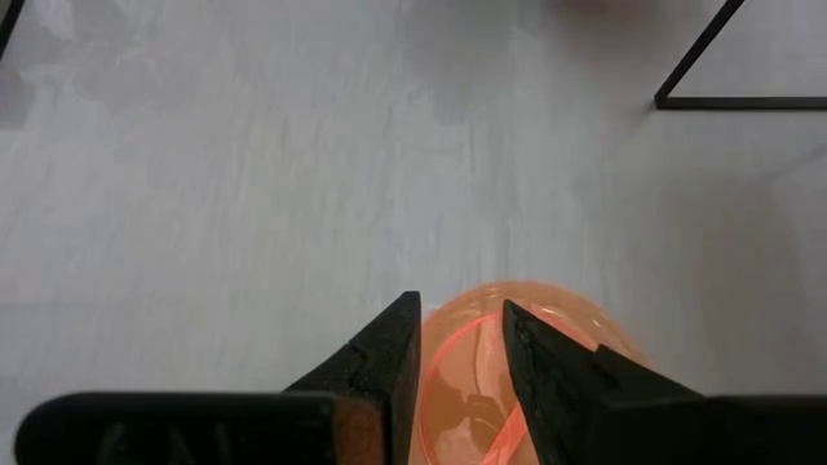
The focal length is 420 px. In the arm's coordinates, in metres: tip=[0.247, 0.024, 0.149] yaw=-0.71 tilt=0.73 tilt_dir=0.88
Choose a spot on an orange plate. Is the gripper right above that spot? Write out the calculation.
Orange plate: at (481, 375)
Spot straight below the gripper: (437, 358)
Offset right in the picture ≈ 0.026 m
Offset up in the picture ≈ -0.009 m
Picture right, in the arm's axes = (cos(yaw), sin(yaw)) = (cos(-0.71), sin(-0.71)) = (0.758, -0.652)
Picture up, in the arm's axes = (-sin(yaw), cos(yaw)) = (0.652, 0.758)
Move = offset right × picture right + offset up × picture up = 0.026 × (0.758, -0.652) + (-0.009) × (0.652, 0.758) = (0.014, -0.024) m
Target = tip + move = (0.247, 0.024) + (0.014, -0.024) = (0.261, 0.000) m
Distance to move = √(0.014² + (-0.024)²) = 0.028 m
Lined up (within 0.02 m)? 0.028 ≥ 0.02, so no
